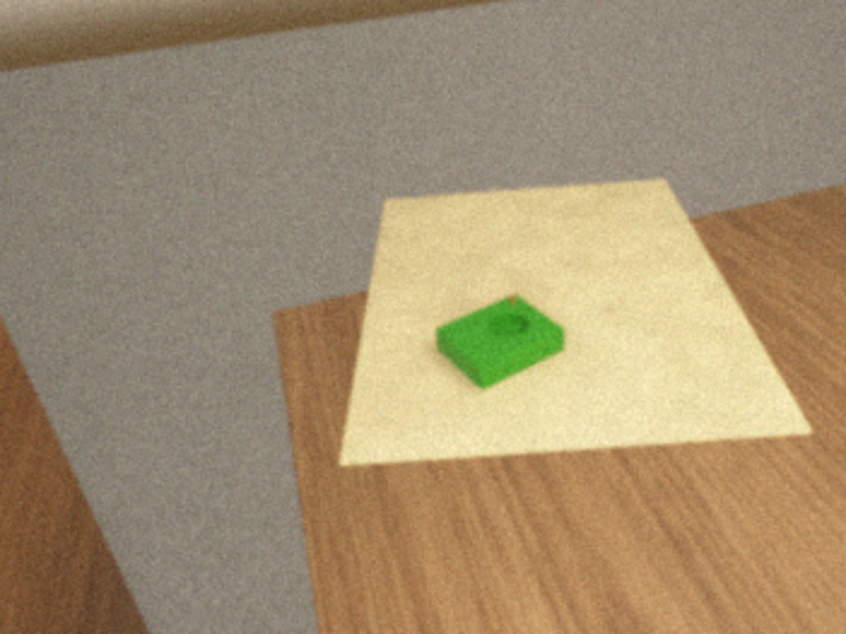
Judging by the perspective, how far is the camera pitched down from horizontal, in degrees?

35 deg

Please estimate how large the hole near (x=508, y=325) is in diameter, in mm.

44mm

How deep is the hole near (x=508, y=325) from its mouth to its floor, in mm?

11mm

